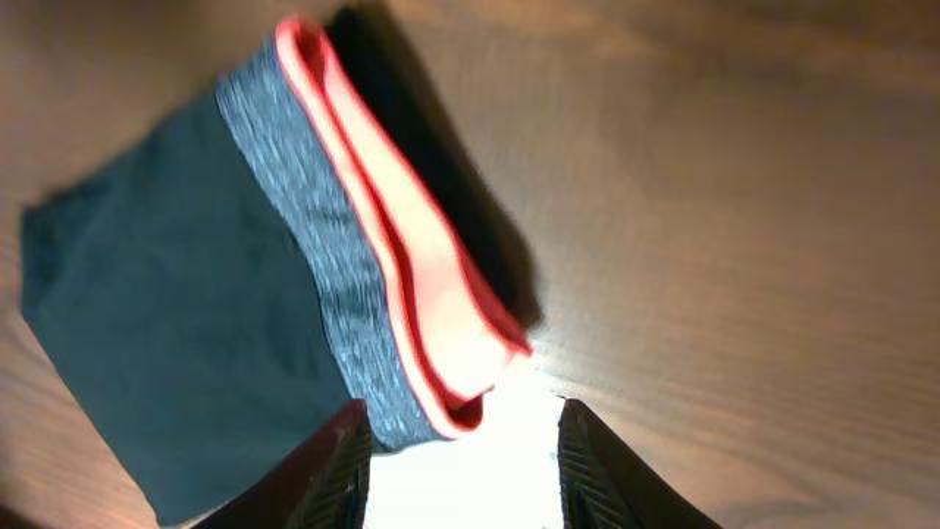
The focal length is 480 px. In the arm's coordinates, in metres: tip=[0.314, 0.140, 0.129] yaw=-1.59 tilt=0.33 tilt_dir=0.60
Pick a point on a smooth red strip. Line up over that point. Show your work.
Smooth red strip: pixel (458, 332)
Going straight down, the gripper lands at: (523, 288)
Error right in the image ≈ -0.023 m
Error up in the image ≈ -0.011 m
Image right, in the arm's axes = (cos(yaw), sin(yaw)) = (cos(-1.59), sin(-1.59)) = (-0.019, -1.000)
Image up, in the arm's axes = (-sin(yaw), cos(yaw)) = (1.000, -0.019)
Move = error right * image right + error up * image up = -0.023 * (-0.019, -1.000) + (-0.011) * (1.000, -0.019) = (-0.011, 0.023) m
Target = tip + move = (0.314, 0.140) + (-0.011, 0.023) = (0.303, 0.163) m
Length of the move = sqrt((-0.011)^2 + 0.023^2) = 0.025 m
Lined up before moving (within 0.02 m)? 0.025 >= 0.02, so no
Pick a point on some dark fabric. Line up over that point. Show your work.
Dark fabric: pixel (171, 303)
Going straight down, the gripper lands at: (523, 288)
Error right in the image ≈ -0.182 m
Error up in the image ≈ -0.013 m
Image right, in the arm's axes = (cos(yaw), sin(yaw)) = (cos(-1.59), sin(-1.59)) = (-0.019, -1.000)
Image up, in the arm's axes = (-sin(yaw), cos(yaw)) = (1.000, -0.019)
Move = error right * image right + error up * image up = -0.182 * (-0.019, -1.000) + (-0.013) * (1.000, -0.019) = (-0.010, 0.182) m
Target = tip + move = (0.314, 0.140) + (-0.010, 0.182) = (0.304, 0.322) m
Length of the move = sqrt((-0.010)^2 + 0.182^2) = 0.182 m
Lined up before moving (within 0.02 m)? 0.182 >= 0.02, so no
